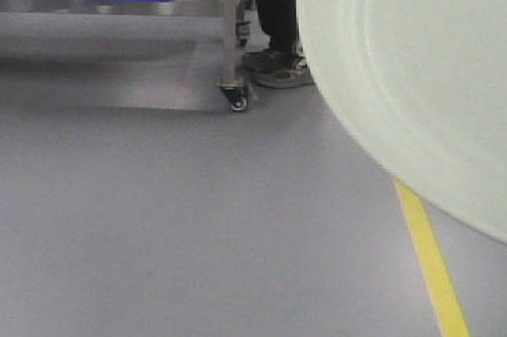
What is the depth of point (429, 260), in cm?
155.9
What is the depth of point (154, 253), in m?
1.619
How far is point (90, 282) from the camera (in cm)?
150.7
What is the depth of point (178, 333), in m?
1.366
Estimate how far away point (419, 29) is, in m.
0.265
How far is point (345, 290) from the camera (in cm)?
146.8
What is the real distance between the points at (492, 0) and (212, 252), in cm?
139.6
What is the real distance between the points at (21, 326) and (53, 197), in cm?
53.8
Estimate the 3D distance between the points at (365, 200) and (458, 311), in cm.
43.5
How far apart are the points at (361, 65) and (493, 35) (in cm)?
4.8
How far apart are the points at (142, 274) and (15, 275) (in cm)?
29.1
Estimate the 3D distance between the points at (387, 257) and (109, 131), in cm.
98.3
